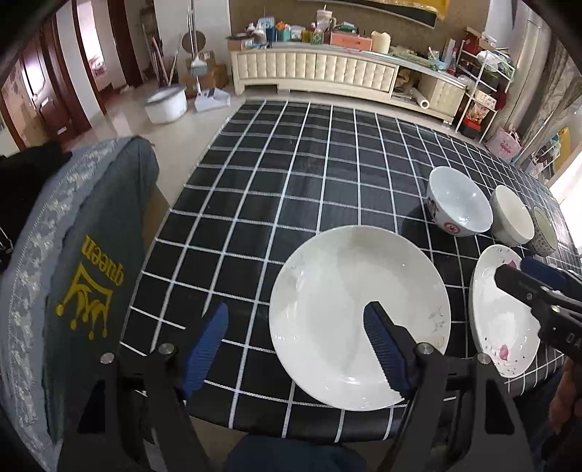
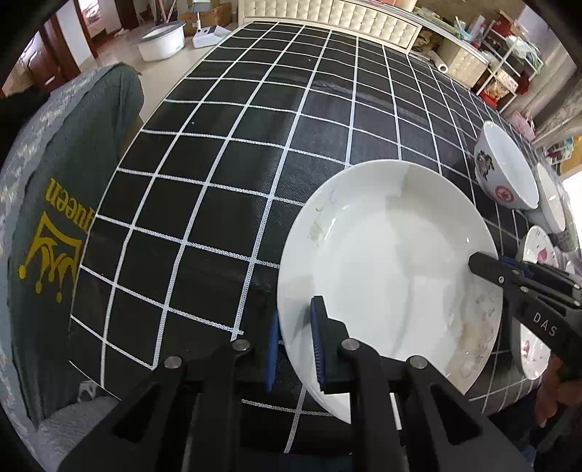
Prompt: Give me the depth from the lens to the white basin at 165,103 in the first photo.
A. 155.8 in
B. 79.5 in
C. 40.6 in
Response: C.

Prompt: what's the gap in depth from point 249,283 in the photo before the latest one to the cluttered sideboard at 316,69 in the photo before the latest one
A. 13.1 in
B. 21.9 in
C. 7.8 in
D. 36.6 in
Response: D.

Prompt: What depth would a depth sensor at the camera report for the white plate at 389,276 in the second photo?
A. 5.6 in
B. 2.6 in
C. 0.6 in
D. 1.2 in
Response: A.

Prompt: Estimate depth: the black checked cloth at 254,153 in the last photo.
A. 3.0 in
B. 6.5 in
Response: B.

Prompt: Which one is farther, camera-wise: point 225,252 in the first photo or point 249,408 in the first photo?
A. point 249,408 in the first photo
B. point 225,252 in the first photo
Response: B.

